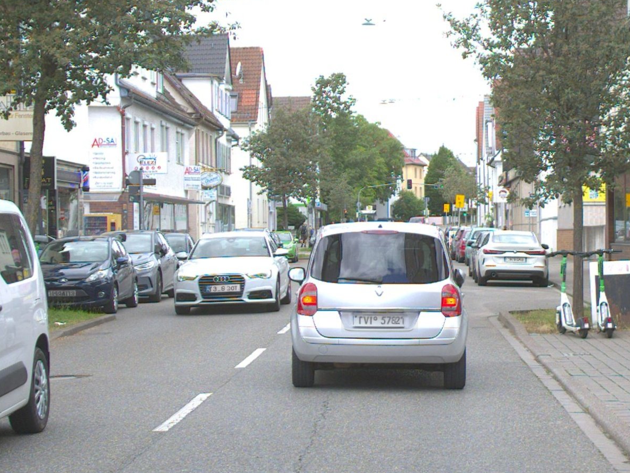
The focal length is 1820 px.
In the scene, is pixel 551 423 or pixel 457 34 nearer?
pixel 551 423

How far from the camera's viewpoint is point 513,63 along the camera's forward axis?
91.3 ft

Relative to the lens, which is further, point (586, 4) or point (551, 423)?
point (586, 4)

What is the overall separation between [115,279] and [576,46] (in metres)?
10.3

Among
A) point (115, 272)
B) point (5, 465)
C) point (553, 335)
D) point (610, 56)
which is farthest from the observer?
point (115, 272)

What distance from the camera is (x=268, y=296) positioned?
106ft

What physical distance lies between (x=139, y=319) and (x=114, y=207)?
29530 millimetres

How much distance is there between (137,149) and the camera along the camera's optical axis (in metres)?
60.1

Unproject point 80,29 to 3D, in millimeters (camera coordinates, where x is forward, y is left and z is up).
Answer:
(28547, 3669, 3210)

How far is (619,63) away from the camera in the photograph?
2749 centimetres

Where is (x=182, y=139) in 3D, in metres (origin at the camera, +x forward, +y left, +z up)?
(71.18, 5.19, 3.78)

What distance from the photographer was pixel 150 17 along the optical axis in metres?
28.4

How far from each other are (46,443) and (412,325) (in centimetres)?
420

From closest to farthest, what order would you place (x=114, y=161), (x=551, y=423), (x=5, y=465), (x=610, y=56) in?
(x=5, y=465) → (x=551, y=423) → (x=610, y=56) → (x=114, y=161)

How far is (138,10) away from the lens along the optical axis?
92.5 ft

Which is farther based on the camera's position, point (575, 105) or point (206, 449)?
point (575, 105)

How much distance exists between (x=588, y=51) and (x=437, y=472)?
16298mm

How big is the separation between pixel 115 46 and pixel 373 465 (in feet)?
56.1

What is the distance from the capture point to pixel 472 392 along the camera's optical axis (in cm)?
1657

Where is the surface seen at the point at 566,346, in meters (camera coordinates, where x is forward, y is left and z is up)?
(23.25, -3.23, -1.40)

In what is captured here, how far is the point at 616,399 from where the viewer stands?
1600 centimetres

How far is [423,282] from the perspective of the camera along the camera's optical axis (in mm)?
16248

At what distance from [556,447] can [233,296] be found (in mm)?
19746
